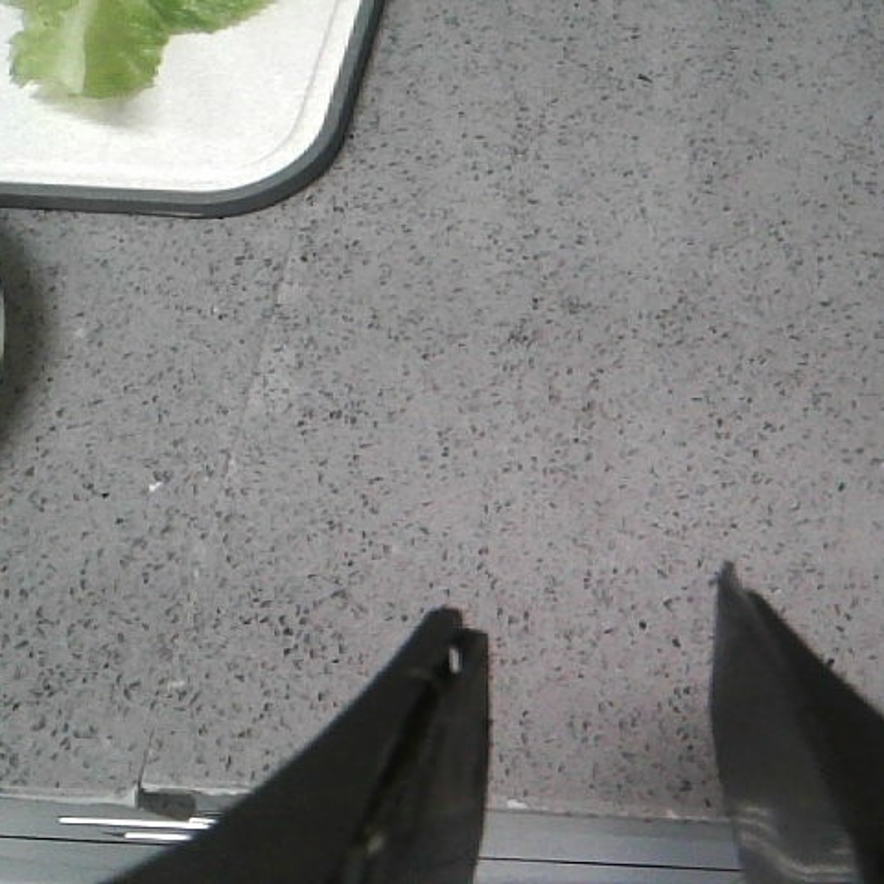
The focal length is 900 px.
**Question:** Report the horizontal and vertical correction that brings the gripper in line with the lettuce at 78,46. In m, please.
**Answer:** left by 0.188 / up by 0.082

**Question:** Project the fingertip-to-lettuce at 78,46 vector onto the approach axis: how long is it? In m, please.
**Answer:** 0.261

